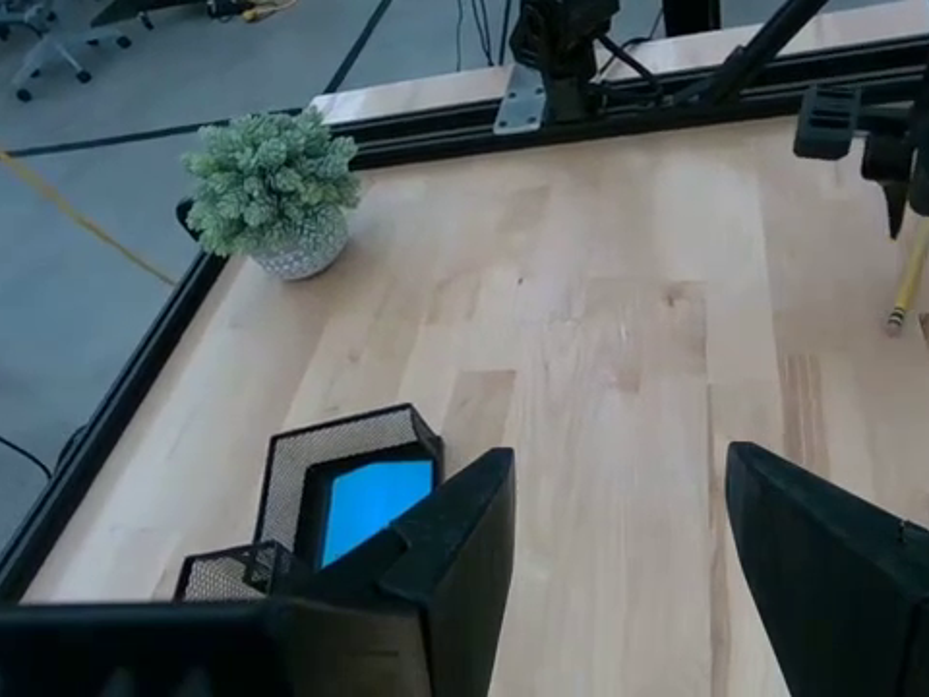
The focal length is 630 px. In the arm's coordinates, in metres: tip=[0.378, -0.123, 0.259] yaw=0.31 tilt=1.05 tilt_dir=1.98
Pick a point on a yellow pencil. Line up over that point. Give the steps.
Yellow pencil: pixel (912, 272)
Where the gripper would land: below the image
Error right in the image ≈ 0.201 m
Error up in the image ≈ 0.275 m
Image right, in the arm's axes = (cos(yaw), sin(yaw)) = (cos(0.31), sin(0.31)) = (0.952, 0.305)
Image up, in the arm's axes = (-sin(yaw), cos(yaw)) = (-0.305, 0.952)
Move = error right · image right + error up · image up = 0.201 · (0.952, 0.305) + 0.275 · (-0.305, 0.952) = (0.107, 0.323) m
Target = tip + move = (0.378, -0.123) + (0.107, 0.323) = (0.485, 0.200) m
Distance to move = √(0.107² + 0.323²) = 0.340 m
Lined up before the move (within 0.02 m)? 0.340 ≥ 0.02, so no
